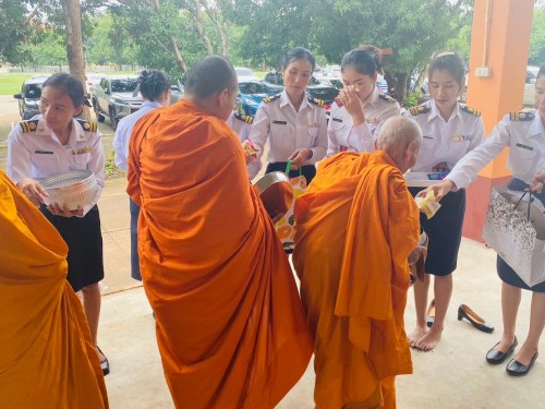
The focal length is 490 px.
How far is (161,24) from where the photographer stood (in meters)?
11.4

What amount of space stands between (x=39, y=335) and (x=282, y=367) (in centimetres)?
88

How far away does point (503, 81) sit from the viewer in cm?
409

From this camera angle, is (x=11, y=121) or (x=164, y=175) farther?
(x=11, y=121)

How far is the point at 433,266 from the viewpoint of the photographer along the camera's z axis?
2.72 m

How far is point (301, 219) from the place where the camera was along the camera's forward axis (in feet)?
6.76

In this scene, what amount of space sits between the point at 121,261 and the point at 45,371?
2.82 metres

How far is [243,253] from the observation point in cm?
180

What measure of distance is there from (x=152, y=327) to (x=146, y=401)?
718 mm

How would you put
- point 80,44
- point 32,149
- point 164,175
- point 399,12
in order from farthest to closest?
point 399,12
point 80,44
point 32,149
point 164,175

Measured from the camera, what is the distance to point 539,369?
2.55 metres

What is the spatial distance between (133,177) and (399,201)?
1.11 metres

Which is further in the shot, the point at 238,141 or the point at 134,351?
the point at 134,351

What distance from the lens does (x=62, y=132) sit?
8.06 ft

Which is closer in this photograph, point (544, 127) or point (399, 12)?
point (544, 127)

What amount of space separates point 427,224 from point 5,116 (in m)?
17.3

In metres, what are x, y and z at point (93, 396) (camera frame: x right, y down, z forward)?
(-0.63, 0.67, 1.74)

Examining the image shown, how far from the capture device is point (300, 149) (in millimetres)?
2819

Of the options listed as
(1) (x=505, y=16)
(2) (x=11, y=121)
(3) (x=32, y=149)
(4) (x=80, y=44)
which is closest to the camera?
(3) (x=32, y=149)

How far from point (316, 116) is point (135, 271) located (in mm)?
1487

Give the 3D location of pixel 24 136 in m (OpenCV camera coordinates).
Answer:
(-1.18, -0.32, 2.37)

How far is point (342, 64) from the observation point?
8.84ft

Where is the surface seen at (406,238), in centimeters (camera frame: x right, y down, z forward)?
(50, 13, 180)
